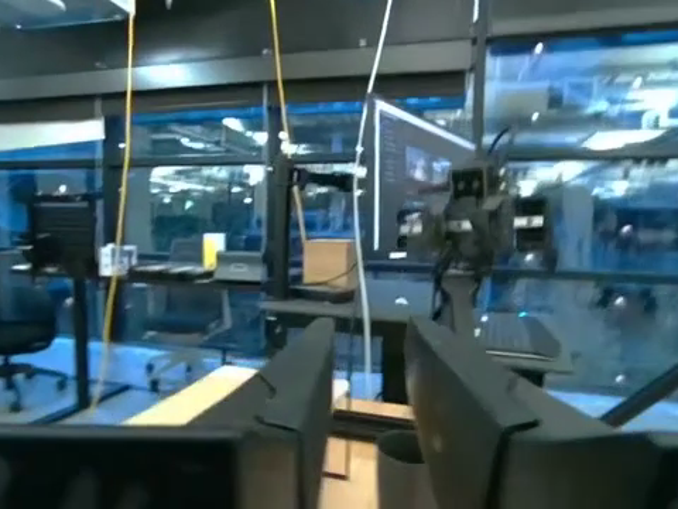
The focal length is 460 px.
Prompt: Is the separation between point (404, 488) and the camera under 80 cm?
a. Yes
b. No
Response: a.

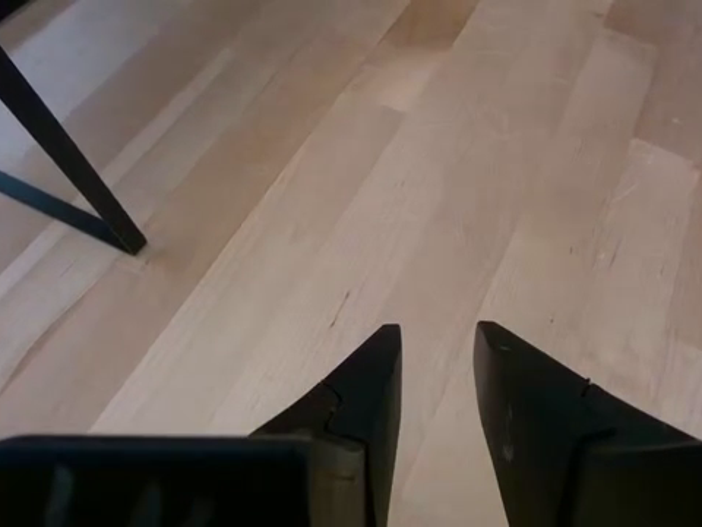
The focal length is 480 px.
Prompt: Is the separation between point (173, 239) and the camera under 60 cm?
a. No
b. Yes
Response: b.

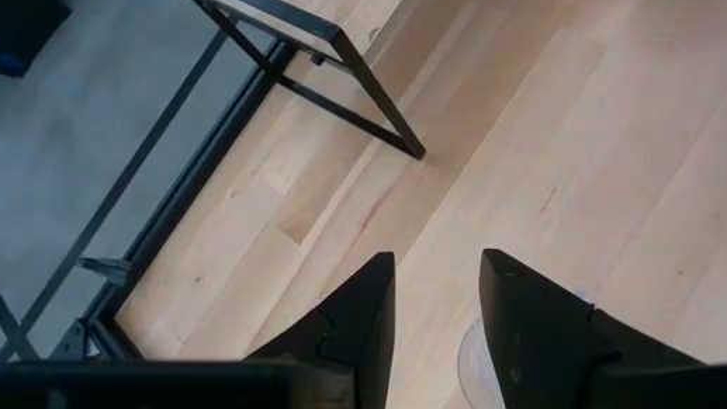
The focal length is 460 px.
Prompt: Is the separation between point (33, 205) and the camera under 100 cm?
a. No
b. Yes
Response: a.

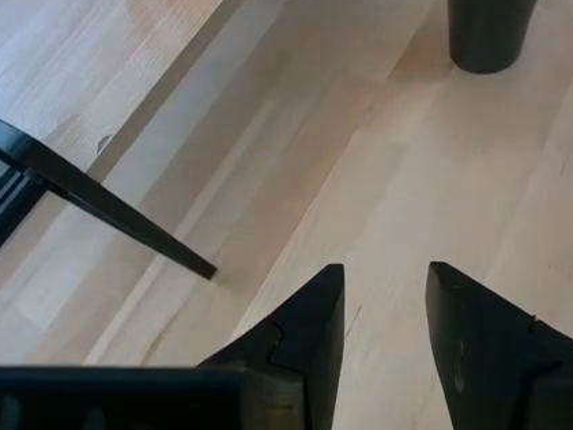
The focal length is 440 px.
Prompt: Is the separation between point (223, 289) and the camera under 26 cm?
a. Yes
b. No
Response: b.

